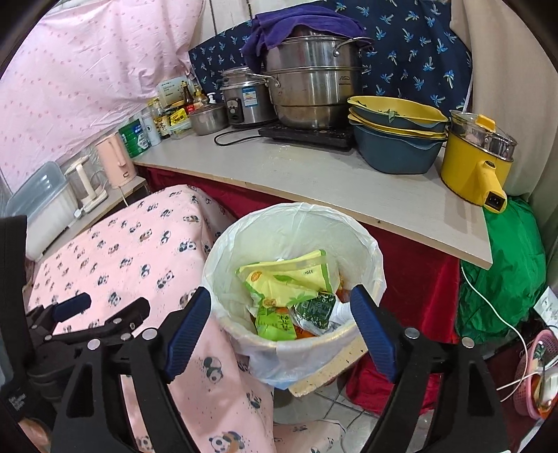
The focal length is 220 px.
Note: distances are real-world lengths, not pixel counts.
distance from the spot at pixel column 168, row 261 to the spot at pixel column 346, row 197 is roughly 13 in
By my estimate, the spot at pixel column 168, row 261 is 13 in from the camera.
Looking at the spot at pixel column 190, row 345 and the stacked steel steamer pot @ column 314, row 80, the camera sits closer to the spot at pixel column 190, row 345.
The spot at pixel column 247, row 55 has a depth from the camera of 17 in.
The direct distance between the stacked steel steamer pot @ column 314, row 80 and the spot at pixel column 278, row 128 works out to 7 in.
Out of the spot at pixel column 278, row 128 and the spot at pixel column 274, row 83, closest to the camera is the spot at pixel column 274, row 83.
